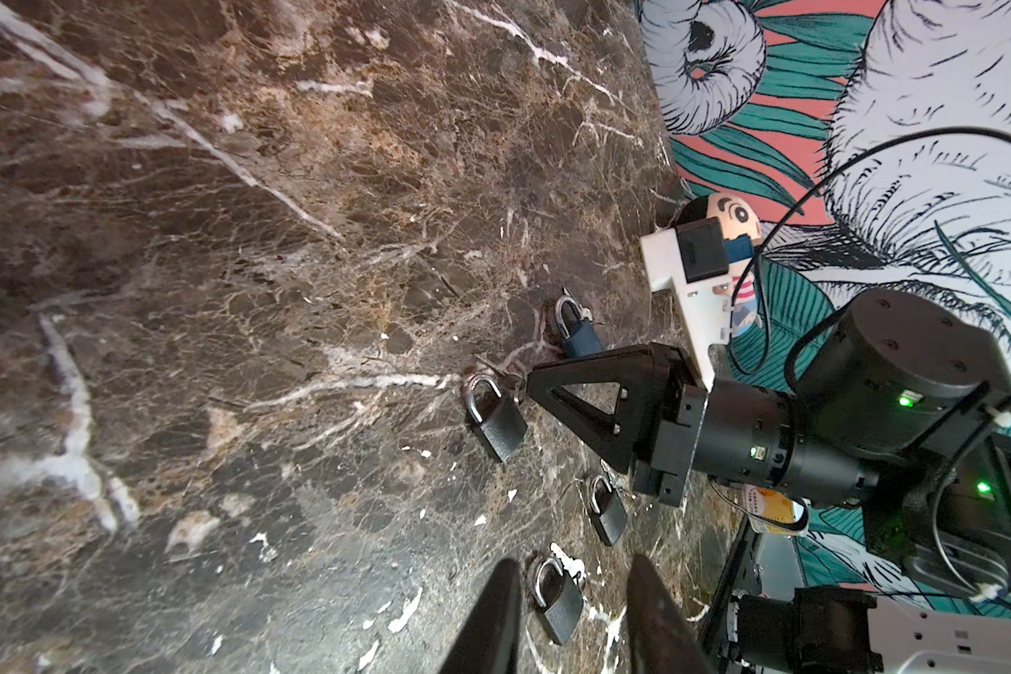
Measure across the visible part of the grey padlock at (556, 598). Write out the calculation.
Physical size ~ 3.2 cm
Edges: (535, 611), (577, 586)
Apparent size = sqrt((577 - 535)**2 + (611 - 586)**2) = 49 px
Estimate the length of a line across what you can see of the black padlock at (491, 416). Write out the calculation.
Physical size ~ 2.9 cm
Edges: (475, 425), (516, 404)
Apparent size = sqrt((516 - 475)**2 + (425 - 404)**2) = 46 px
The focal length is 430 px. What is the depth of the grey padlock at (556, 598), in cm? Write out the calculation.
Depth = focal length * physical size / apparent size = 430 * 3.2 / 49 = 28.1 cm
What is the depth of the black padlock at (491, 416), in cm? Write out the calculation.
Depth = focal length * physical size / apparent size = 430 * 2.9 / 46 = 27.1 cm
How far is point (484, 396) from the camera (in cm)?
27.9
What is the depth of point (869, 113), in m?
0.545
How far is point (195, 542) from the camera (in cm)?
16.1
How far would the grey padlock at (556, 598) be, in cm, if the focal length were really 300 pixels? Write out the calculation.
Depth = focal length * physical size / apparent size = 300 * 3.2 / 49 = 19.6 cm
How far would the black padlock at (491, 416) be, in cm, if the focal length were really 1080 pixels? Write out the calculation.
Depth = focal length * physical size / apparent size = 1080 * 2.9 / 46 = 68.1 cm
